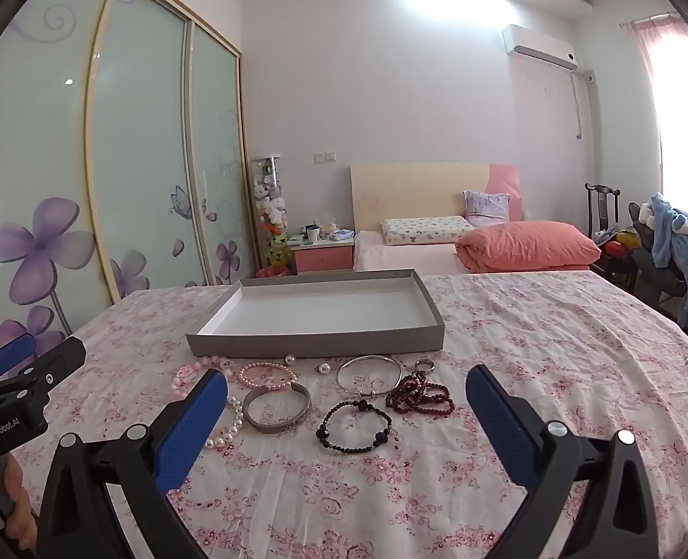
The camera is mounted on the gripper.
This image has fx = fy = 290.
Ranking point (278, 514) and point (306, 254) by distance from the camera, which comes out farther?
Point (306, 254), by depth.

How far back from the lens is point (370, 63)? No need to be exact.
Somewhere near 6 ft.

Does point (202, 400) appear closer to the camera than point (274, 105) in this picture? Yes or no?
Yes.

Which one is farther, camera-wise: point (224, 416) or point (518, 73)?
I think point (518, 73).

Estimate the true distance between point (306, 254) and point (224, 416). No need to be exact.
6 ft or so.

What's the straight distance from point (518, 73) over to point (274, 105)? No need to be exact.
I'd say 7 ft.

